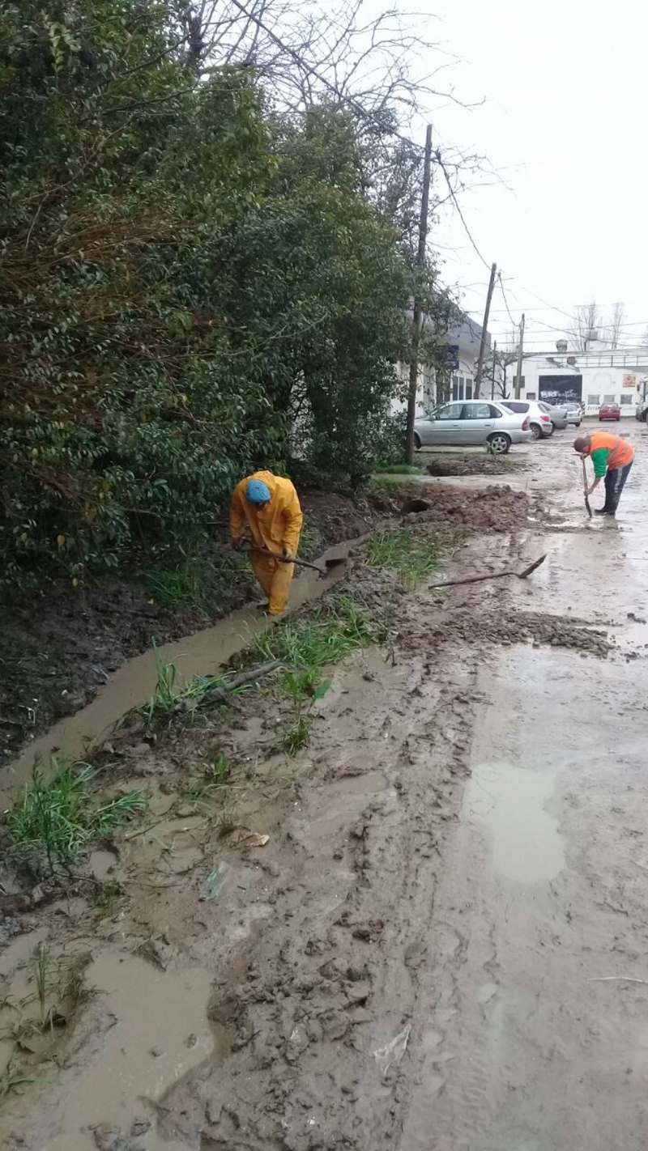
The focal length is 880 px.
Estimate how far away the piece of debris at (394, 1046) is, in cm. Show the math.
Opposite edges: (375, 1063), (411, 1027)
Real span: about 16.3 cm
Span in the image = sqrt((411 - 375)^2 + (1063 - 1027)^2) = 51 px
Depth = focal length * real span / span in the image = 880 * 16.3 / 51 = 281.3 cm
